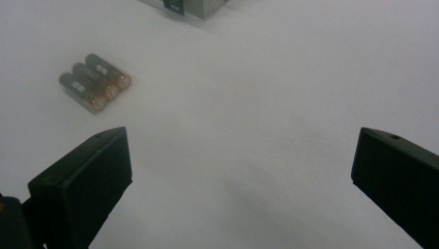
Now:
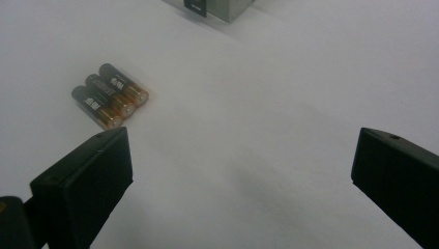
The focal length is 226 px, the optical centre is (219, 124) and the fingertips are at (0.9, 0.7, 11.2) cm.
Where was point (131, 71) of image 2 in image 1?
[115, 61]
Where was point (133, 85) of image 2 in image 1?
[116, 70]
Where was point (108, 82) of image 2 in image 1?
[93, 69]
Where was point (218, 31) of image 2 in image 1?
[195, 27]
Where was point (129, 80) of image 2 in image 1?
[113, 66]
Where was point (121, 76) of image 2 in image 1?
[105, 63]
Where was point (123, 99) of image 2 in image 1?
[107, 82]
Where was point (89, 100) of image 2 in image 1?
[75, 83]
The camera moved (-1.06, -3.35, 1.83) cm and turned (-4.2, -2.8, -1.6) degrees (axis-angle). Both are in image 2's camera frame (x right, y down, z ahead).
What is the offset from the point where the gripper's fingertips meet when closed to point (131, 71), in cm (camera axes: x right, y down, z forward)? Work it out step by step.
In image 1: (115, 61)
Lens distortion: small
Without the rotation = (115, 61) rotated by (4.2, 2.8, 1.6) degrees = (128, 42)
Shift in y = 42 - 71 = -29 px
Pixels from centre = 42 - 124 = -82 px
Depth = (focal length · move down - pixels from centre · move ahead) / shift = (226 · (-3.35) - (-82) · 1.83) / (-29) = (-757.1 - (-150.06)) / (-29) = -607.04 / (-29) = 20.9 cm
Right of the camera = (x - centre x) · depth / focal length = (131 - 219) · 20.9 / 226 = -8.1 cm
Down from the camera = (y - centre y) · depth / focal length = (71 - 124) · 20.9 / 226 = -4.9 cm
Offset = (right, down, depth) - fingertips = (-8.1, -4.9, 20.9) - (0.9, 0.7, 11.2) = (-9.0, -5.6, 9.7) cm
Would the fingertips close on that exact spot? no
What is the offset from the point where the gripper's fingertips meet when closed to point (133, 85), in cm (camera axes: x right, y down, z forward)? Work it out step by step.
In image 1: (116, 70)
Lens distortion: small
Without the rotation = (116, 70) rotated by (4.2, 2.8, 1.6) degrees = (129, 51)
Shift in y = 51 - 85 = -34 px
Pixels from centre = 51 - 124 = -73 px
Depth = (focal length · move down - pixels from centre · move ahead) / shift = (226 · (-3.35) - (-73) · 1.83) / (-34) = (-757.1 - (-133.59)) / (-34) = -623.51 / (-34) = 18.3 cm
Right of the camera = (x - centre x) · depth / focal length = (133 - 219) · 18.3 / 226 = -7.0 cm
Down from the camera = (y - centre y) · depth / focal length = (85 - 124) · 18.3 / 226 = -3.2 cm
Offset = (right, down, depth) - fingertips = (-7.0, -3.2, 18.3) - (0.9, 0.7, 11.2) = (-7.9, -3.9, 7.1) cm
Would the fingertips close on that exact spot? no
